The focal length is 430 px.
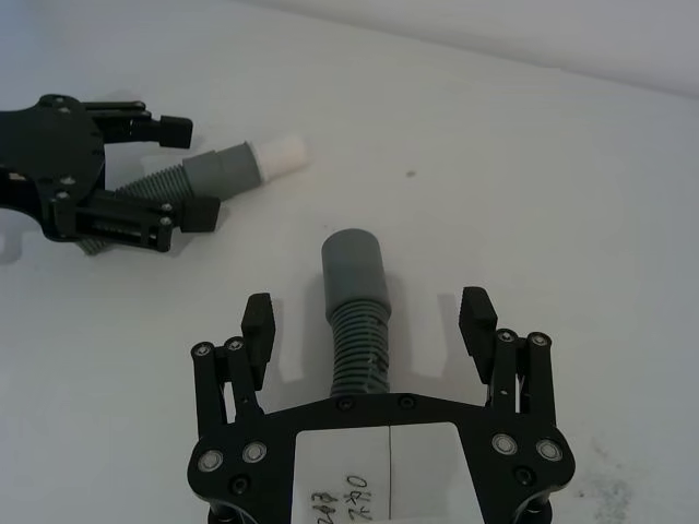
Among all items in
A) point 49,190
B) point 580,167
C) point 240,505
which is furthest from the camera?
point 580,167

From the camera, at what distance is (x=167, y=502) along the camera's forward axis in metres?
0.17

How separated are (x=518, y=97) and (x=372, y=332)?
0.788ft

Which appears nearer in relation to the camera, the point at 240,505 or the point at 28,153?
the point at 240,505

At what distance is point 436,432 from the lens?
111mm

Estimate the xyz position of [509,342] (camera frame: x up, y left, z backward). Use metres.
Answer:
(-0.028, -0.057, -0.151)

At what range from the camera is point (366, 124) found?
30.9cm

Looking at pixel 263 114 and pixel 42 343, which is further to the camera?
pixel 263 114

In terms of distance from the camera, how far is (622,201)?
256mm

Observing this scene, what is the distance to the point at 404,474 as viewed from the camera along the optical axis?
104mm

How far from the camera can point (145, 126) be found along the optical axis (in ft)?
0.83

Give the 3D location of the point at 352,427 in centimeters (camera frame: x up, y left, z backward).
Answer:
(-4.4, -0.1, -11.3)

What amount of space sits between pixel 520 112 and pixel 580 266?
135mm

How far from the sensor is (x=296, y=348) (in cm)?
21.3

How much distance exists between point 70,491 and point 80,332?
0.253 ft

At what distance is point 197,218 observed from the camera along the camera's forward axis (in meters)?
0.23

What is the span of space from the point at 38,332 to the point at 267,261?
12.4 centimetres

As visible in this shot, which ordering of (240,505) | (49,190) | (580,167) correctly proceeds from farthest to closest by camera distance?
1. (580,167)
2. (49,190)
3. (240,505)

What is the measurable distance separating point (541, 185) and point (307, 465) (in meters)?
0.23

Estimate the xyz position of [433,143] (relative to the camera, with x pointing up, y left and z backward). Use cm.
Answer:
(8.2, -5.9, -29.8)

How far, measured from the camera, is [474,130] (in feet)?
0.99

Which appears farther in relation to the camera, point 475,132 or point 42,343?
point 475,132

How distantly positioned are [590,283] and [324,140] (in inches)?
7.43
